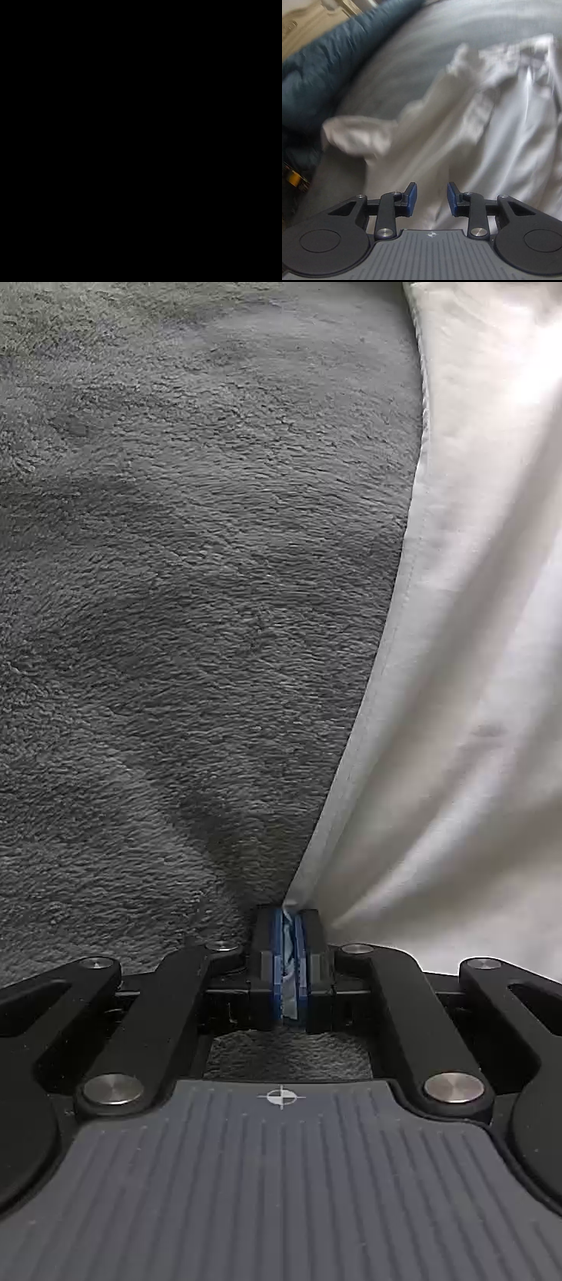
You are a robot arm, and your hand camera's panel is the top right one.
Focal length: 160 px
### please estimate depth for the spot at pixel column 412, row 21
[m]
Measured from the camera, the spot at pixel column 412, row 21 is 0.671 m away.

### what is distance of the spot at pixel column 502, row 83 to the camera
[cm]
In camera coordinates, the spot at pixel column 502, row 83 has a depth of 24.3 cm.

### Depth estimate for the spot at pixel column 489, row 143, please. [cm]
The spot at pixel column 489, row 143 is at a depth of 21.4 cm.

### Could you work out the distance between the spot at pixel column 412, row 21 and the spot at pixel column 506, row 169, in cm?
The spot at pixel column 506, row 169 lies at a distance from the spot at pixel column 412, row 21 of about 83.6 cm.

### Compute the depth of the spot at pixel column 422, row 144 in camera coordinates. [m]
Relative to the camera, the spot at pixel column 422, row 144 sits at a depth of 0.279 m.

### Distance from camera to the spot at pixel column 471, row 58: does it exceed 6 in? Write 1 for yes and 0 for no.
1

